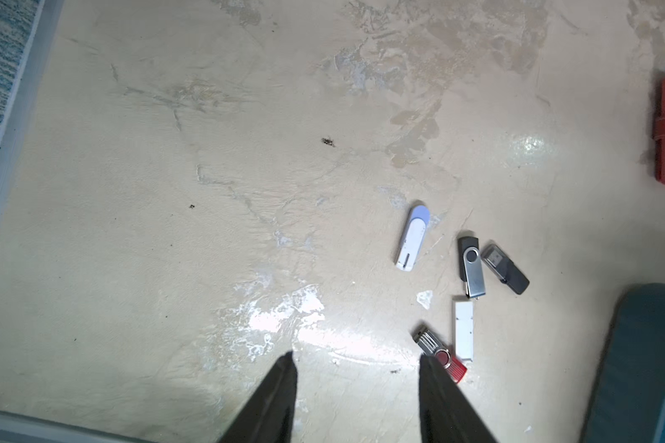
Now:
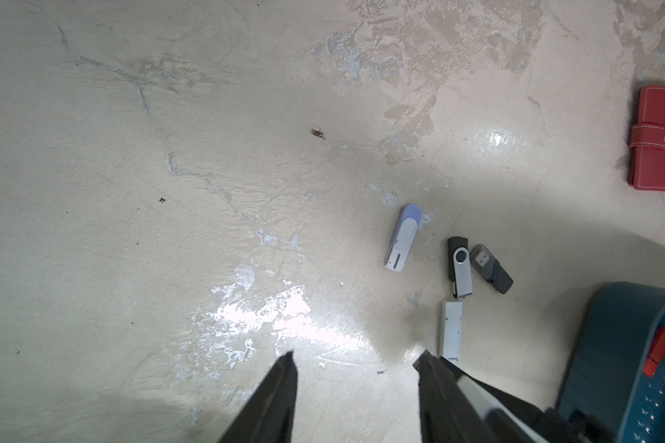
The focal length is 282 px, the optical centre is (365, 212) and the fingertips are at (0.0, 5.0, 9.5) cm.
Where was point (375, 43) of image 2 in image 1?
[379, 56]
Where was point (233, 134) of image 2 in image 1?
[252, 146]
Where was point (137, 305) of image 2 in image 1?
[170, 300]
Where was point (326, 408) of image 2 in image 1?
[341, 405]
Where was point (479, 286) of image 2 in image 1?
[492, 287]
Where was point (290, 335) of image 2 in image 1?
[305, 331]
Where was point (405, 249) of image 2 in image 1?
[414, 249]
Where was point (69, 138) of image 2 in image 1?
[117, 155]
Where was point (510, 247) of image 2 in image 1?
[524, 247]
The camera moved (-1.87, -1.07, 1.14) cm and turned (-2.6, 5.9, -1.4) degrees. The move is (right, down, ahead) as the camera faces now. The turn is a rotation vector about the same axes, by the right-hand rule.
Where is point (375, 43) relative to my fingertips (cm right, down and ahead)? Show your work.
In image 1: (379, 56)
Lens distortion: small
Without the rotation = (379, 56) rotated by (2.6, -5.9, 1.4) degrees = (354, 39)
Disparity in x = 354 - 375 = -21 px
Pixels from centre = 354 - 365 = -11 px
Depth = (focal length * move right - pixels from centre * move ahead) / disparity = (282 * (-1.87) - (-11) * 1.14) / (-21) = (-527.34 - (-12.54)) / (-21) = -514.8 / (-21) = 24.5 cm
Right of the camera ~ 0.9 cm
Down from the camera ~ -13.7 cm
Offset = (right, down, depth) - fingertips = (0.9, -13.7, 24.5) - (0.0, 5.0, 9.5) = (0.9, -18.7, 15.0) cm
Between the fingers? no
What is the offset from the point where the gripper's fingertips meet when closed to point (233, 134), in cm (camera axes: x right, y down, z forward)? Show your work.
In image 1: (252, 146)
Lens distortion: small
Without the rotation = (252, 146) rotated by (2.6, -5.9, 1.4) degrees = (217, 125)
Disparity in x = 217 - 233 = -16 px
Pixels from centre = 217 - 365 = -148 px
Depth = (focal length * move right - pixels from centre * move ahead) / disparity = (282 * (-1.87) - (-148) * 1.14) / (-16) = (-527.34 - (-168.72)) / (-16) = -358.62 / (-16) = 22.4 cm
Right of the camera ~ -10.4 cm
Down from the camera ~ -5.8 cm
Offset = (right, down, depth) - fingertips = (-10.4, -5.8, 22.4) - (0.0, 5.0, 9.5) = (-10.4, -10.8, 12.9) cm
Between the fingers? no
